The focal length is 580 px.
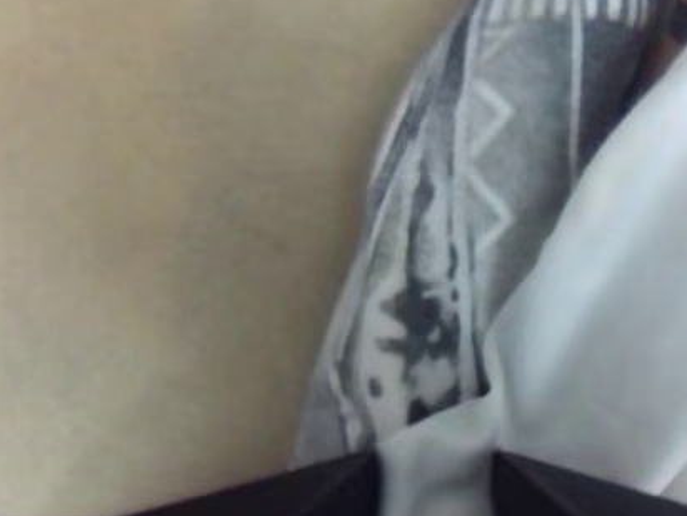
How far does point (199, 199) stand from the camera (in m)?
0.144

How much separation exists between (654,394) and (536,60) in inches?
2.63

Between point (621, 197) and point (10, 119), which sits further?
point (10, 119)

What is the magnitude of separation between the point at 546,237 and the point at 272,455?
3.54 inches

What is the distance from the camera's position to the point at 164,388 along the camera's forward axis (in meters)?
0.143

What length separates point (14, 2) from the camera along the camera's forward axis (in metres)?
0.141

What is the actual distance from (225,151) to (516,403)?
9.4cm

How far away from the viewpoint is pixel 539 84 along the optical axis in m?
0.101

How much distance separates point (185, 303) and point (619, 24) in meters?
0.119

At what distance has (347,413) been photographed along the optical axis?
0.377 feet

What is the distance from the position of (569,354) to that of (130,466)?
4.57 inches

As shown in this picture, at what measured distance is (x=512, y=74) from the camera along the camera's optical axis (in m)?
0.103

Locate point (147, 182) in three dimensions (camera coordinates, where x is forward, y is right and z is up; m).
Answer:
(0.143, -0.051, 0.020)

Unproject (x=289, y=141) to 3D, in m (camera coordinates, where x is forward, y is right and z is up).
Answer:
(0.146, -0.014, 0.030)

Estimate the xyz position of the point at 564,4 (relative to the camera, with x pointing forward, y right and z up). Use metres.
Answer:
(0.099, 0.041, 0.051)

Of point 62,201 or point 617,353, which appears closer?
point 617,353

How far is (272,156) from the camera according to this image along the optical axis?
0.478 feet

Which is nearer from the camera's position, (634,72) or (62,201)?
(634,72)

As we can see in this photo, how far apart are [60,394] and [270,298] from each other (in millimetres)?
65

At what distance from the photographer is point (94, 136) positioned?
0.143m

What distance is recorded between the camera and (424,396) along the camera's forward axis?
0.106 metres
